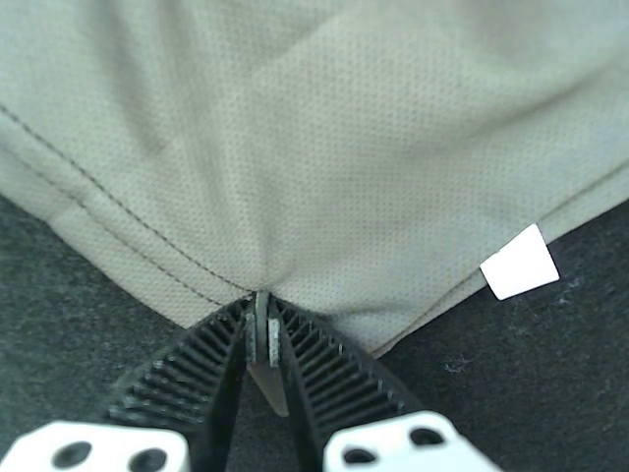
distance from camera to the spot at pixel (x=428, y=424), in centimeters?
The camera is 8.9 cm from the spot at pixel (x=428, y=424).

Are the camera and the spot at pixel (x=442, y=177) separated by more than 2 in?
Yes.

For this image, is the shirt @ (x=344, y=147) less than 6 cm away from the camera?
No.

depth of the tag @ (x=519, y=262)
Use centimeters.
Estimated at 14.5 cm.

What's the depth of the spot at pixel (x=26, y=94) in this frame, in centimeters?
Its depth is about 13.2 cm.

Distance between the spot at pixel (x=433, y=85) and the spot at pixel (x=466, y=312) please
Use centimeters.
It's about 7.0 cm.

